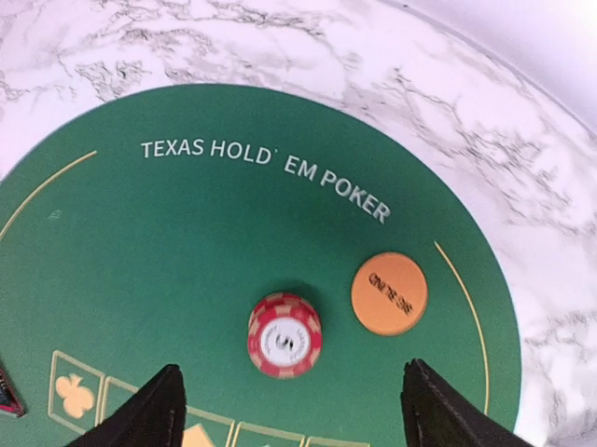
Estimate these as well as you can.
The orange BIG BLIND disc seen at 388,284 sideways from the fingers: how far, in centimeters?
6.2 cm right

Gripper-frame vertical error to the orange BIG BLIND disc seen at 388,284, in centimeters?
3.6 cm down

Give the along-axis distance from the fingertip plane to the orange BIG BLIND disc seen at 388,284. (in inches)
3.9 in

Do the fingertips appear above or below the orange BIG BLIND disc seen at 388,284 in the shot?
below

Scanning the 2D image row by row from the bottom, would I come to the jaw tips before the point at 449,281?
yes

